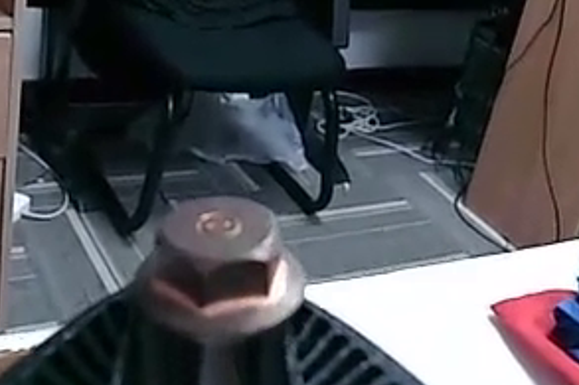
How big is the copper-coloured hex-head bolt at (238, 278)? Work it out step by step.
Actual span ≈ 2.1 cm
Opposite edges: (156, 239), (297, 306)
Span in pixels = √((297 − 156)² + (306 − 239)²) = 156 px
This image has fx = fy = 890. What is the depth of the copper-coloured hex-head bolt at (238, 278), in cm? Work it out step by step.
Distance from the camera = focal length × actual span / span in pixels = 890 × 2.1 / 156 = 12.0 cm
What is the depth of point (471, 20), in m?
2.913
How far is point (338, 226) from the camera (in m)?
2.074
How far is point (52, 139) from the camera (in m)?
2.202
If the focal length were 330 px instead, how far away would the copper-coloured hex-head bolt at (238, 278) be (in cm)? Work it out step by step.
Distance from the camera = focal length × actual span / span in pixels = 330 × 2.1 / 156 = 4.4 cm
